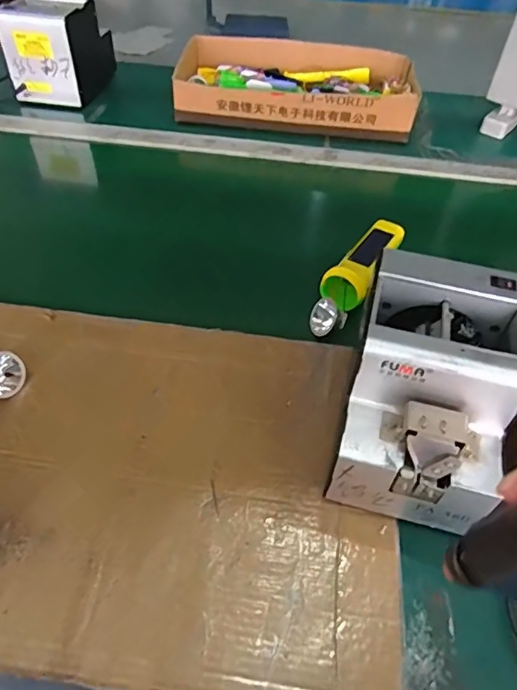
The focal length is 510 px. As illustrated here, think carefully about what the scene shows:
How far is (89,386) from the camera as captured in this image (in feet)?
1.670

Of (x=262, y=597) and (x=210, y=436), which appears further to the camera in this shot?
(x=210, y=436)

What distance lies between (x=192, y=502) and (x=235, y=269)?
919 mm

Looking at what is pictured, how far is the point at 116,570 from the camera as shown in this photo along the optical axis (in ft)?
1.311

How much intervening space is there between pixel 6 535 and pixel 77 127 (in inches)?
27.39

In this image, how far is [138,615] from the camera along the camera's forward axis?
1.246 ft

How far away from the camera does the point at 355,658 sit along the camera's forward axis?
0.364 m

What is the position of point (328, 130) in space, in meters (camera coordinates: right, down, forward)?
(0.118, -0.364, 0.864)

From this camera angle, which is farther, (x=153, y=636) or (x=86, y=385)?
(x=86, y=385)

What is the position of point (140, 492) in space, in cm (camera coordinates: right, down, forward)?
(-10.3, 12.8, 44.3)

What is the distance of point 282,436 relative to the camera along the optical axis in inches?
18.98

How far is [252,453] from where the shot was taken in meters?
0.468

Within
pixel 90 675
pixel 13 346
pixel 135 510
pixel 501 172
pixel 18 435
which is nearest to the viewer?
pixel 90 675

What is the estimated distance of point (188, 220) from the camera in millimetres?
1231

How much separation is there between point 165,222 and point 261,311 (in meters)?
0.336

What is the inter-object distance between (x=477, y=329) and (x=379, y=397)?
111 millimetres

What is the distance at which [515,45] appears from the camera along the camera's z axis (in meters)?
0.844

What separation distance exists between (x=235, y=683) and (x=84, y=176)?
0.935 m

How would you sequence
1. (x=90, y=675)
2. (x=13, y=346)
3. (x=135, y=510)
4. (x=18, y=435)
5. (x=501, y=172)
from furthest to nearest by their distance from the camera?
(x=501, y=172), (x=13, y=346), (x=18, y=435), (x=135, y=510), (x=90, y=675)

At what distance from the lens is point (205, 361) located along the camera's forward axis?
0.549 metres

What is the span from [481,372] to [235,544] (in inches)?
9.24

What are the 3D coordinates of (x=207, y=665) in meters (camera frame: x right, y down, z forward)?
(-0.036, 0.225, 0.357)

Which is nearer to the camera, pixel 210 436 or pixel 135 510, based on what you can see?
pixel 135 510
